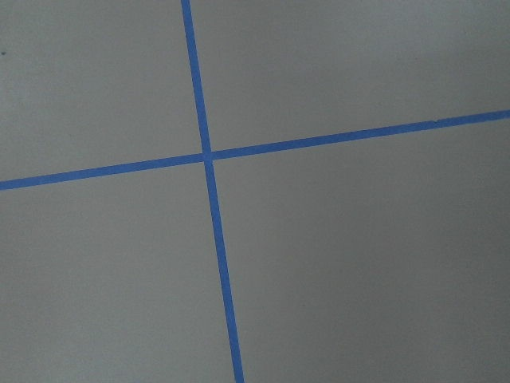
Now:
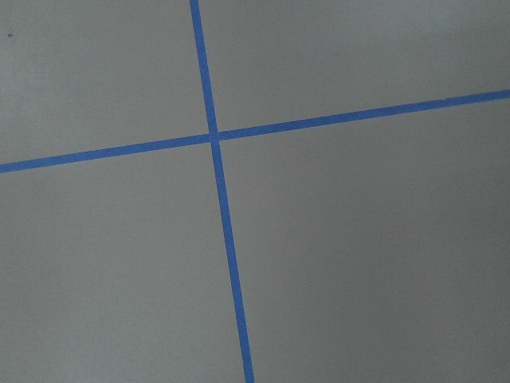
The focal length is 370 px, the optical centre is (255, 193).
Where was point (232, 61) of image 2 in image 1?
[226, 80]
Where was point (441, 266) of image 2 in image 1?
[433, 287]
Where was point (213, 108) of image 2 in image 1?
[207, 128]
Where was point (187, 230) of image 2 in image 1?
[180, 249]
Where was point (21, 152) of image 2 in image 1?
[14, 171]
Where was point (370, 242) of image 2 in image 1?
[362, 263]
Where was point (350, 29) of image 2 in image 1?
[343, 50]
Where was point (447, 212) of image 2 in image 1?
[439, 233]
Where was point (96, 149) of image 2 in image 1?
[90, 168]
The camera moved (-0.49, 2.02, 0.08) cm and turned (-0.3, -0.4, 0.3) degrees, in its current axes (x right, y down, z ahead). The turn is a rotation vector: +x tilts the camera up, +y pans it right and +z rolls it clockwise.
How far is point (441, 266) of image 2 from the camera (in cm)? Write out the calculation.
Match in image 1: (433, 287)
Lens distortion: small
Without the rotation = (433, 287) rotated by (0.3, 0.4, -0.3) degrees = (436, 284)
Parallax in y = 284 − 266 = 18 px
Pixels from centre = 284 − 193 = 91 px
Depth = (focal length × move down − pixels from centre × move ahead) ÷ parallax = (370 × 2.02 − 91 × 0.08) ÷ 18 = (747.4 − 7.28) ÷ 18 = 740.12 ÷ 18 = 41.1 cm
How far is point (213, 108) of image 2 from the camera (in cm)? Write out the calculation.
Match in image 1: (207, 128)
Lens distortion: small
Without the rotation = (207, 128) rotated by (0.3, 0.4, -0.3) degrees = (209, 126)
Parallax in y = 126 − 108 = 18 px
Pixels from centre = 126 − 193 = -67 px
Depth = (focal length × move down − pixels from centre × move ahead) ÷ parallax = (370 × 2.02 − (-67) × 0.08) ÷ 18 = (747.4 − (-5.36)) ÷ 18 = 752.76 ÷ 18 = 41.8 cm
